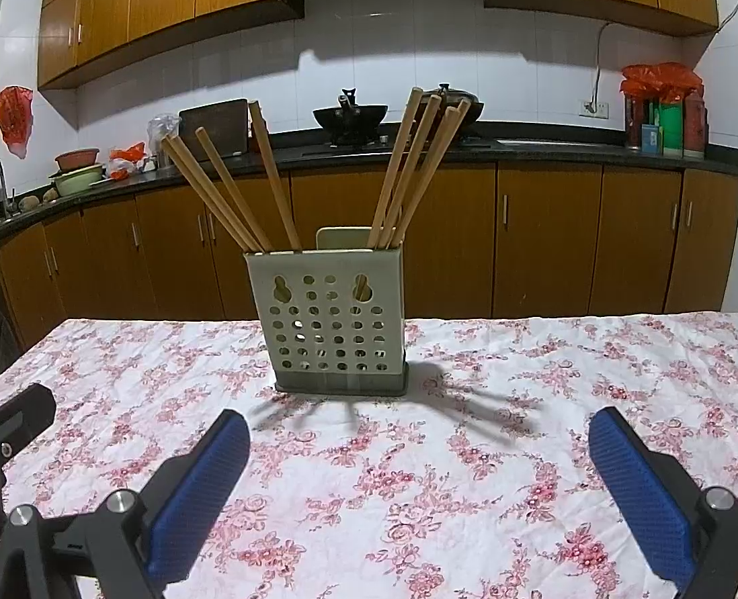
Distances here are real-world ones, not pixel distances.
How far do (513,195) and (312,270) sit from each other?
126.1 cm

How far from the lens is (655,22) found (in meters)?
1.307

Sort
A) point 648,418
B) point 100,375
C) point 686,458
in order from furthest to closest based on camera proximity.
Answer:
point 100,375 > point 648,418 > point 686,458

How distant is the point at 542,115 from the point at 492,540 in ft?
6.586

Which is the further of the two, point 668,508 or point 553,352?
point 553,352

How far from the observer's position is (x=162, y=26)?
1449 mm

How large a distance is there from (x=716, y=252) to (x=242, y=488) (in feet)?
6.420

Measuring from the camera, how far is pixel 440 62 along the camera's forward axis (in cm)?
172.5

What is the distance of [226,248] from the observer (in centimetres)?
162.1

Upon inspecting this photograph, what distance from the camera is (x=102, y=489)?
0.270 meters

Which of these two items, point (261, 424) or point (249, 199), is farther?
point (249, 199)

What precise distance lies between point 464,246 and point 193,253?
1117mm

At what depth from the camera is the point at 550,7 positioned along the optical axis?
1.454 m

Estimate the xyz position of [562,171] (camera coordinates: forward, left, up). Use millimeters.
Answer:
(1339, -694, 473)

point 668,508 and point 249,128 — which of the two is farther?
point 249,128

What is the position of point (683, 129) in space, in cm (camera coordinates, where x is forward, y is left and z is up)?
(142.6, -147.7, 83.4)

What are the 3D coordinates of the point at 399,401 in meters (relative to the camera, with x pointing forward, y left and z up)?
(0.370, -0.027, -0.094)

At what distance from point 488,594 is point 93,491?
315mm

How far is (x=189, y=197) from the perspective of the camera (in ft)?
5.088

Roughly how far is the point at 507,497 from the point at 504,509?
0.48 inches

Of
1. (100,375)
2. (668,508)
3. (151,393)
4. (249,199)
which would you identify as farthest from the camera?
(249,199)

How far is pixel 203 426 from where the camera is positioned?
35.2 centimetres

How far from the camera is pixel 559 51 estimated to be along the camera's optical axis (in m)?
1.606
